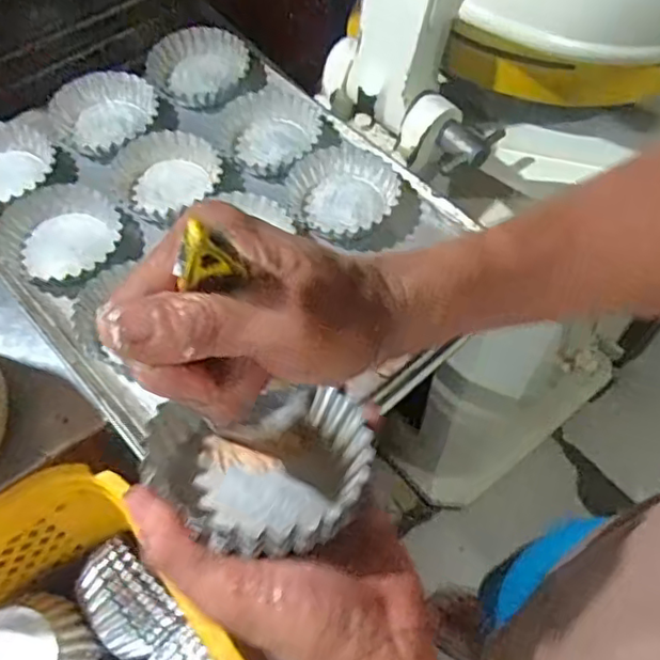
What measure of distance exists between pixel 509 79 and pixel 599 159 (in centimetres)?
12.9

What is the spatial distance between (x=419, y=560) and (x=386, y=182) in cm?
84.6

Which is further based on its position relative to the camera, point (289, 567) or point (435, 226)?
point (435, 226)

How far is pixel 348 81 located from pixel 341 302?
0.506 m

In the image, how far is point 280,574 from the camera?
268 mm

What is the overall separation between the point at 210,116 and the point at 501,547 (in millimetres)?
962

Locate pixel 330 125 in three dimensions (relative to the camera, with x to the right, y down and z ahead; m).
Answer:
(0.001, -0.202, 0.658)

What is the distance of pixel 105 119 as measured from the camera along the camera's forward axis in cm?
68.5

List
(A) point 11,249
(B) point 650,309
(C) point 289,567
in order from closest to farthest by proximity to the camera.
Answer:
(C) point 289,567, (B) point 650,309, (A) point 11,249

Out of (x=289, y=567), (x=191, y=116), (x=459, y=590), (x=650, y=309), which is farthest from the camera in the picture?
(x=459, y=590)

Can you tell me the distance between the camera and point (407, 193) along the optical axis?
613 mm

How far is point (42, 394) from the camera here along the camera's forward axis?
1.771ft

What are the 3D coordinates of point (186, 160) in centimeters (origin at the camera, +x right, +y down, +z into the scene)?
(-13.7, -16.1, 63.4)

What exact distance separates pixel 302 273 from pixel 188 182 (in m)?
0.436

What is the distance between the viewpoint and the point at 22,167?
638mm

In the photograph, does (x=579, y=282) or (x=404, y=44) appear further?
(x=404, y=44)

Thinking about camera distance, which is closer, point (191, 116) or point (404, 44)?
point (404, 44)

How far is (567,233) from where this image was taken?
0.895 feet

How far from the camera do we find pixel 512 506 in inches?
50.85

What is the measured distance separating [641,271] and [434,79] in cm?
41.2

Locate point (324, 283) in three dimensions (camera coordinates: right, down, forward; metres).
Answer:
(-0.002, -0.016, 0.227)

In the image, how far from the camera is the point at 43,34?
67.4 cm

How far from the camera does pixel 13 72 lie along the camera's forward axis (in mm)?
680
